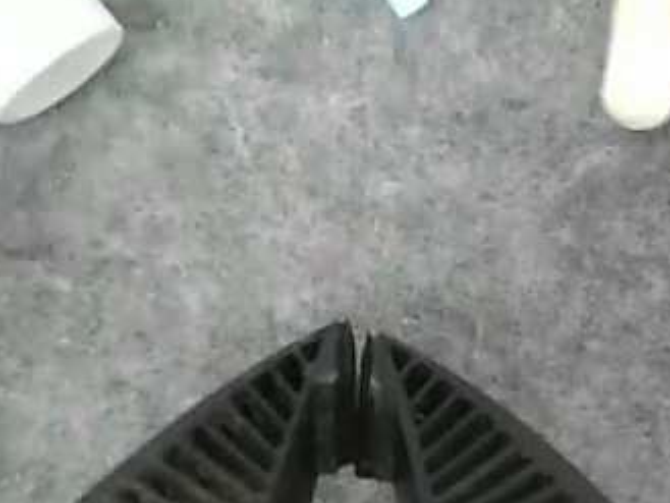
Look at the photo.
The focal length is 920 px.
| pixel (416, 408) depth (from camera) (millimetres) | 113 |
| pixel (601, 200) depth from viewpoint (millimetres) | 140 |
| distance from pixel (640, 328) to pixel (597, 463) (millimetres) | 22 |
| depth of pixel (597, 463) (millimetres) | 139 |
